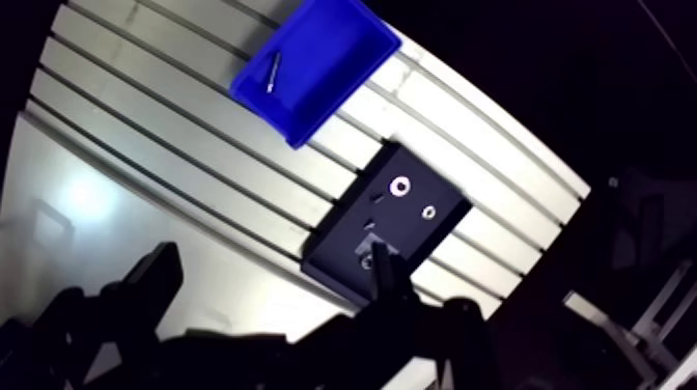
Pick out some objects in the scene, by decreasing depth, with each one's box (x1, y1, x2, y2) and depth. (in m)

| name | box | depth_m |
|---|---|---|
| black tray | [301, 142, 471, 306] | 0.510 |
| metal ring | [389, 175, 411, 197] | 0.502 |
| blue plastic bin | [229, 0, 400, 148] | 0.443 |

